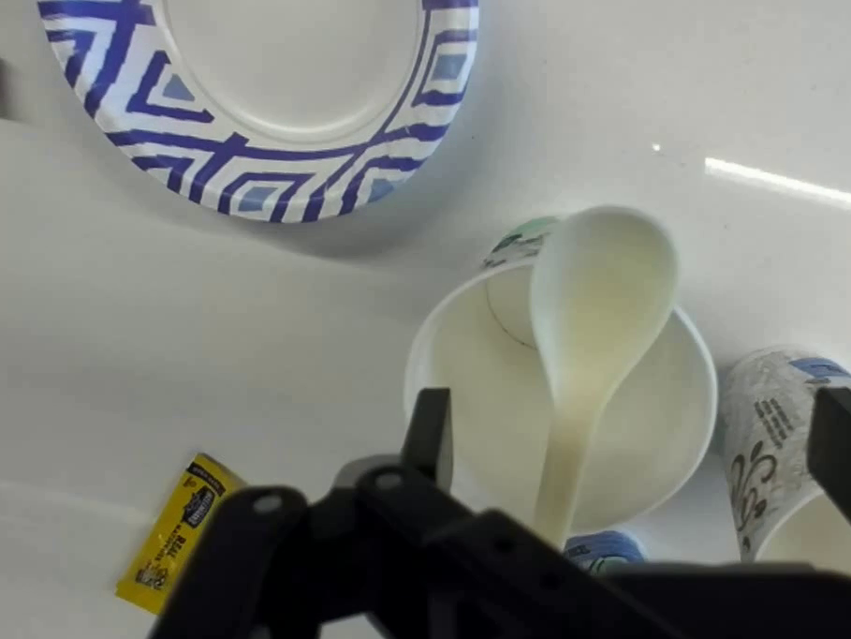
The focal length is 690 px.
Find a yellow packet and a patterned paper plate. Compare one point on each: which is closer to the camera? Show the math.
Yellow packet: pixel (208, 481), depth ≈ 34.1 cm
Patterned paper plate: pixel (271, 89), depth ≈ 26.9 cm
Depths: 26.9 < 34.1
Closer: patterned paper plate
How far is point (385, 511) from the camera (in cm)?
10.7
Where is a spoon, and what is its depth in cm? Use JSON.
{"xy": [603, 276], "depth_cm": 16.5}
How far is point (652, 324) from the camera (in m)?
0.168
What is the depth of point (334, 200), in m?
0.250
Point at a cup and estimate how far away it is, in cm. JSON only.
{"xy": [475, 356], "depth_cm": 22.9}
